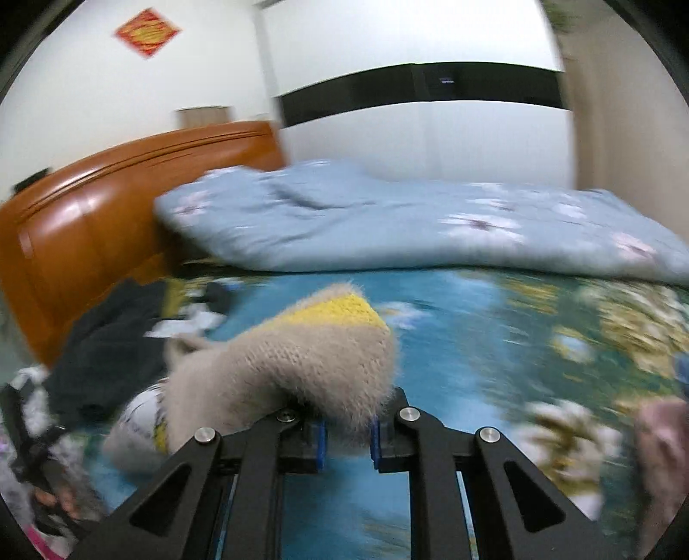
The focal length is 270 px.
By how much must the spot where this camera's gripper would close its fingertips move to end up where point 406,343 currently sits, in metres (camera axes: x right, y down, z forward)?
(0.094, 0.036, 0.250)

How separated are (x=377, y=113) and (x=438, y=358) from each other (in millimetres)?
1667

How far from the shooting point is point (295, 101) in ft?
4.99

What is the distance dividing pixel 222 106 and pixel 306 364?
1746 millimetres

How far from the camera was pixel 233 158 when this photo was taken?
1147mm

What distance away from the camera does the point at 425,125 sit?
53.25 inches

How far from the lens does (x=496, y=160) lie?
1.30m

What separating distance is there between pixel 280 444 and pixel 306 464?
10mm

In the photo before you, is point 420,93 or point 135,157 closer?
point 135,157

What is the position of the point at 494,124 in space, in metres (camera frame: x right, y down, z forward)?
(0.943, -1.061, 1.181)

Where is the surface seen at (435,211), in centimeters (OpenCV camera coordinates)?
(25.2, -22.8, 66.2)

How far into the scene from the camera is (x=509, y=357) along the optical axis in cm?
30.1

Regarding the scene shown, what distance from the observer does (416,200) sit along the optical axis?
813mm

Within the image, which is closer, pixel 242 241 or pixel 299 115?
pixel 242 241

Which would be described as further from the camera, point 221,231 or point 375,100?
point 375,100

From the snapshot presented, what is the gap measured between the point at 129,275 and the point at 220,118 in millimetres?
1064

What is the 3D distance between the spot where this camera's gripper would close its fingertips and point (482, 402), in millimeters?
224

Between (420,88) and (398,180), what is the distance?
26.57 inches

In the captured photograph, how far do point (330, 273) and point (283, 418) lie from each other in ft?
1.84

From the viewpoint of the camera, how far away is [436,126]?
4.381 ft

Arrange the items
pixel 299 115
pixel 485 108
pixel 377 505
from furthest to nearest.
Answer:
pixel 299 115, pixel 485 108, pixel 377 505

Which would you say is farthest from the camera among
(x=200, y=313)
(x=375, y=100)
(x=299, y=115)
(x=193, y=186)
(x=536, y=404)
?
(x=299, y=115)

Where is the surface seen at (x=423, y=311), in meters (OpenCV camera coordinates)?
(0.139, 0.027, 0.437)

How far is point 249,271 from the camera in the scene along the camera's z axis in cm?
76.5

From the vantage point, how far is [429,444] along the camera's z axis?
0.07m

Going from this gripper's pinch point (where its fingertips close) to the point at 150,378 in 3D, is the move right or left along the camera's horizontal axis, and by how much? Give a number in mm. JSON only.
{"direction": "left", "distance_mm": 375}

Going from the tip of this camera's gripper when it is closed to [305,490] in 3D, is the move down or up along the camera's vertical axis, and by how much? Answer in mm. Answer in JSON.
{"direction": "down", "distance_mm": 163}
